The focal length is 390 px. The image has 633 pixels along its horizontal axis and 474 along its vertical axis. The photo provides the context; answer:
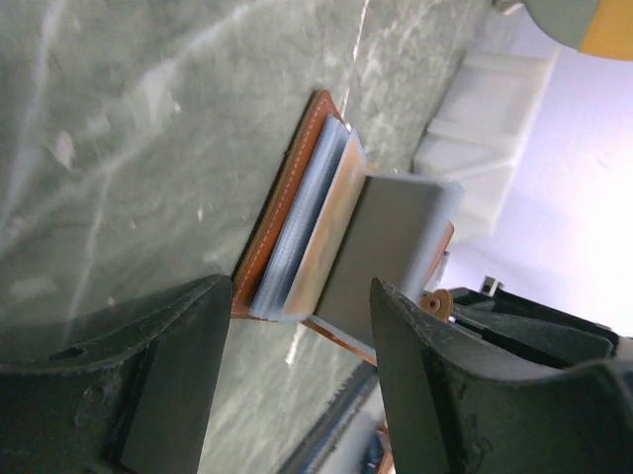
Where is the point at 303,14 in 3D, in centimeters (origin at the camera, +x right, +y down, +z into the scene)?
(-0.5, -8.2, 13.9)

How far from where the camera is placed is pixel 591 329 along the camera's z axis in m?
0.247

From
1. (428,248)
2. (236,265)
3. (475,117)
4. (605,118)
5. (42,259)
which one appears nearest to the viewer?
(42,259)

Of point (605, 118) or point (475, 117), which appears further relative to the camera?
point (605, 118)

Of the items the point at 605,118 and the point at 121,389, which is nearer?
the point at 121,389

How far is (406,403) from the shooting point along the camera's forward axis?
98 mm

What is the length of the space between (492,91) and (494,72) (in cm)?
2.4

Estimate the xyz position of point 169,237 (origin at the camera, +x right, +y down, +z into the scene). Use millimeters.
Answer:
(-45, -1, 120)

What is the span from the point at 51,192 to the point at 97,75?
0.028 m

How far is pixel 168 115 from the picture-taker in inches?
4.10

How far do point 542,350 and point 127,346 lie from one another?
0.249 meters

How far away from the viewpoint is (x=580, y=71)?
655mm

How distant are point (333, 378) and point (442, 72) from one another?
0.288 meters

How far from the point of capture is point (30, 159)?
0.079 m

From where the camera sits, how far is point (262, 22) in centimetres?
12.3

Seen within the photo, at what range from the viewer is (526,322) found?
9.76 inches

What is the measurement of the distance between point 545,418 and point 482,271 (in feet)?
2.743

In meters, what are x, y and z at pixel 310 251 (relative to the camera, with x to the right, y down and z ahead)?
(-0.002, 0.005, 0.176)

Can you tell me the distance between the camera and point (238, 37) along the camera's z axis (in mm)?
116

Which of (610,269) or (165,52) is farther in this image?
(610,269)

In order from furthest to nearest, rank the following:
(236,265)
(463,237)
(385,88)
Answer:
(463,237), (385,88), (236,265)

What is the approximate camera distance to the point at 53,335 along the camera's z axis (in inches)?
3.80

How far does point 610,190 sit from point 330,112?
2.338 ft
